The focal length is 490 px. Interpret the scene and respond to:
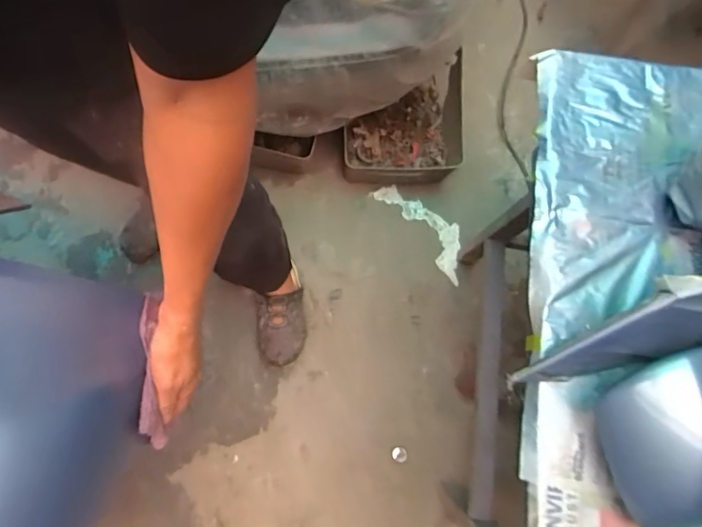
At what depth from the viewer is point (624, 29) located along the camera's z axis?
1259 mm

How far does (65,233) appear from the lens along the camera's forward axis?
45.04 inches

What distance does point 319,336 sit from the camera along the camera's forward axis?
116.4 cm

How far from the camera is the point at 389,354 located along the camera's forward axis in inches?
46.01

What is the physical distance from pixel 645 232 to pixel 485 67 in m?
0.90

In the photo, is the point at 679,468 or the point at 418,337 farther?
the point at 418,337

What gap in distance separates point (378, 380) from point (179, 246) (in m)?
0.81

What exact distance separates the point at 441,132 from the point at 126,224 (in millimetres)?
813

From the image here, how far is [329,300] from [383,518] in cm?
47.0

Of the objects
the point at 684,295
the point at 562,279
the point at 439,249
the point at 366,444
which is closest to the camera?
the point at 684,295

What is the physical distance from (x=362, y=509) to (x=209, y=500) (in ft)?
1.06

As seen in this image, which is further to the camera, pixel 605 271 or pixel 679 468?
pixel 605 271

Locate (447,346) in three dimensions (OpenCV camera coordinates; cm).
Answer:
(21.6, 18.6, 117.0)

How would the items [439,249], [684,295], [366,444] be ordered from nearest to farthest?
[684,295] → [366,444] → [439,249]

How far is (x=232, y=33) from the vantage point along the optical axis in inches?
10.72

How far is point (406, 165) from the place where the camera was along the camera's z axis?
3.994 ft

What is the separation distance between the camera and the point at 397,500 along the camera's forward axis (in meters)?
1.08

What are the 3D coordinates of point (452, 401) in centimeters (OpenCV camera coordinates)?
(21.8, 30.1, 113.2)

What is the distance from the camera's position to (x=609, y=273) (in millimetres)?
608

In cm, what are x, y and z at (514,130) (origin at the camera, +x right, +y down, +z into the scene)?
(41.4, -34.3, 129.7)

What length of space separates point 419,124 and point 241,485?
95.8 centimetres

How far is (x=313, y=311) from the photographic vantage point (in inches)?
46.28

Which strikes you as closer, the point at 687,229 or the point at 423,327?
the point at 687,229
